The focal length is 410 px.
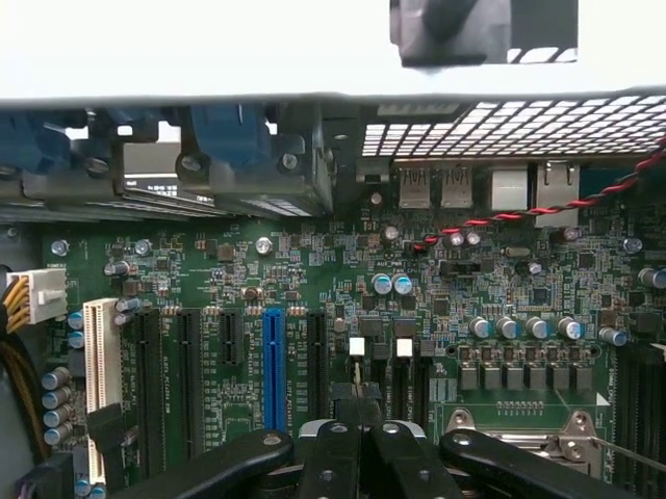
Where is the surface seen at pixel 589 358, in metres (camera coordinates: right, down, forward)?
(0.121, 0.048, 0.190)

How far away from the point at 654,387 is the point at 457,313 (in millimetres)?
97

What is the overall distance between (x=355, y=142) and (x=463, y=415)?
140 millimetres

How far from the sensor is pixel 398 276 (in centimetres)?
19.1

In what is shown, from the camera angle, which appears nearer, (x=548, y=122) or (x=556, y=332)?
(x=548, y=122)

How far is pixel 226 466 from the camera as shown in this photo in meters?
0.079

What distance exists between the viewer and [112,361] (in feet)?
0.632

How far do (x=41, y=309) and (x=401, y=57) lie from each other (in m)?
0.202

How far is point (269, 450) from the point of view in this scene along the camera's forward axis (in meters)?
0.086

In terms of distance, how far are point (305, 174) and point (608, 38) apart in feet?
0.182

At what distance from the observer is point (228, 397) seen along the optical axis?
0.199 m

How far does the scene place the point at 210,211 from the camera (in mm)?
163

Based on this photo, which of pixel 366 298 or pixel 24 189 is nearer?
pixel 24 189

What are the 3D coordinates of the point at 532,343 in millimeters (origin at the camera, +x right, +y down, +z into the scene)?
(94, 42, 191)

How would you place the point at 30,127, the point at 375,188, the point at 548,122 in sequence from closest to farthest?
the point at 30,127
the point at 548,122
the point at 375,188

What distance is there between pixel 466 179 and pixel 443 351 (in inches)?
3.17

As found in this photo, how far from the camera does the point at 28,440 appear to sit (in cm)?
19.9

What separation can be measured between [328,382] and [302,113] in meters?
0.145

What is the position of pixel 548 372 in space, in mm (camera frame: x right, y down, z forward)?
(100, 55, 188)

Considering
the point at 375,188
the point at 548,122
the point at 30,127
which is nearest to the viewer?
the point at 30,127

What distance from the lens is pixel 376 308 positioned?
19.4cm

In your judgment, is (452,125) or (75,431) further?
(75,431)

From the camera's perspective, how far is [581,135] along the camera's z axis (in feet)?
0.408
